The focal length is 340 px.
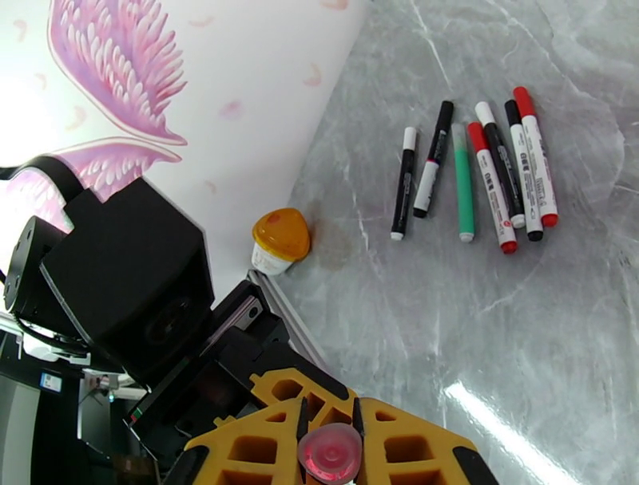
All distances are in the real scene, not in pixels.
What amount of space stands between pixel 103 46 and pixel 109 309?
27.18 inches

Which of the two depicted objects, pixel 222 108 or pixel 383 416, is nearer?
pixel 383 416

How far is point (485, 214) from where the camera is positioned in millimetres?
303

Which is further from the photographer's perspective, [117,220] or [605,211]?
[605,211]

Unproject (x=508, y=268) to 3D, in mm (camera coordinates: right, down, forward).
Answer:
(160, 21, 270)

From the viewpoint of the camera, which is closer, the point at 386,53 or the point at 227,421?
the point at 227,421

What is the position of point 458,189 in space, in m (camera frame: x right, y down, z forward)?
(0.132, -0.056, 0.323)

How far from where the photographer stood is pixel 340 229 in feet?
1.66

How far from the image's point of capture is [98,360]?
18.0 centimetres

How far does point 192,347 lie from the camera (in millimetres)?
137

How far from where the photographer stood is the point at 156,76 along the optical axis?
0.53 meters

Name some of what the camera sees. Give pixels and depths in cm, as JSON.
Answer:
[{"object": "spare pens", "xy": [492, 186], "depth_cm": 28.4}]

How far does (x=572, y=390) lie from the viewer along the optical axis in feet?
0.62

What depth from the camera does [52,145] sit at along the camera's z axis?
481 millimetres

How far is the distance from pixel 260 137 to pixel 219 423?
638mm

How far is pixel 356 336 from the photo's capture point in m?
0.42

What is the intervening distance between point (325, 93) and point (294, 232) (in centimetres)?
34.0

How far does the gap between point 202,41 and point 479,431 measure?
0.75 m
